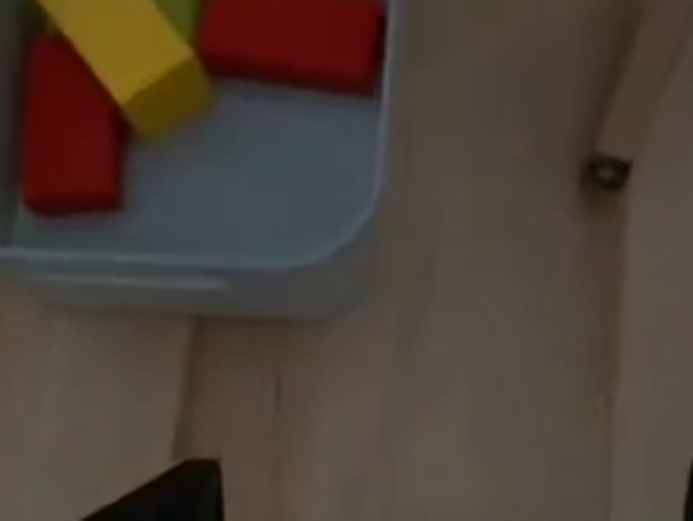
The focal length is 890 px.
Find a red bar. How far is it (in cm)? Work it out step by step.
Position in the image: (285, 31)
Endpoints: (201, 22), (380, 46)
Span in the image = √((380 - 201)² + (46 - 22)²) = 181 px
True span ≈ 6.1 cm
Distance = focal length · true span / span in the image = 890 · 6.1 / 181 = 30.0 cm
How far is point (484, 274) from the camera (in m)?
0.291
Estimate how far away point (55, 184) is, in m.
0.286
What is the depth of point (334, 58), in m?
0.293
